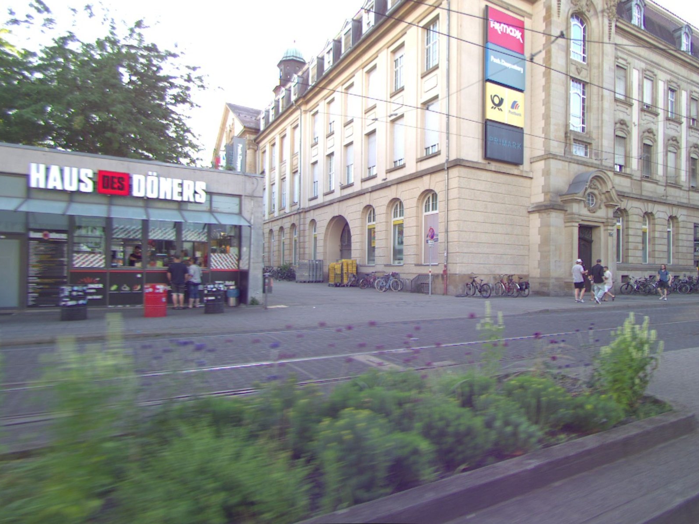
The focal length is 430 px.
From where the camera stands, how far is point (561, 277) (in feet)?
78.8

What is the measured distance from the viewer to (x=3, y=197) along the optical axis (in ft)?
41.1

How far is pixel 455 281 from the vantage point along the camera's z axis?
73.0 feet

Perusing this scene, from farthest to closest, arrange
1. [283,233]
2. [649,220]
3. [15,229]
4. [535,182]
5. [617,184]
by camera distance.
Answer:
1. [283,233]
2. [649,220]
3. [617,184]
4. [535,182]
5. [15,229]

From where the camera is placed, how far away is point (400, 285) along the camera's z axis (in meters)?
25.7

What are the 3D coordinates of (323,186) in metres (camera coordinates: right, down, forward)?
(-2.23, -6.32, 37.51)

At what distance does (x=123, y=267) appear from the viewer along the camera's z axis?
14341mm

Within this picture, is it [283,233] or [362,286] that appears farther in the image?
[283,233]

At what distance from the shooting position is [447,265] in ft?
74.7

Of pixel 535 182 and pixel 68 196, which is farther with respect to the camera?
pixel 535 182

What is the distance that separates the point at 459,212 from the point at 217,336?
16.7 m

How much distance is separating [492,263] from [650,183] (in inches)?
632

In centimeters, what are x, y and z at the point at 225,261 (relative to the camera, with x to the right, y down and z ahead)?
(-448, 0, 1581)

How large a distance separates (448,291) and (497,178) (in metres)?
6.88

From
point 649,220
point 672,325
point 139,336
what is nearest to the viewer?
point 139,336

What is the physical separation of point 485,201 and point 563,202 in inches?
188

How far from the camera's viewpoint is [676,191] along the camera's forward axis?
31.7 metres

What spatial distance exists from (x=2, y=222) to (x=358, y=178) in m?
22.2

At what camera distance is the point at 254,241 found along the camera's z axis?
16255mm

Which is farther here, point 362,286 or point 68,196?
point 362,286

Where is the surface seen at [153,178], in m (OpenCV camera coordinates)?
(-6.44, -2.63, 14.56)

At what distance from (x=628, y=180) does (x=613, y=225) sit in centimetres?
448

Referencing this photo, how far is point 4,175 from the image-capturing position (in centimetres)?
1298
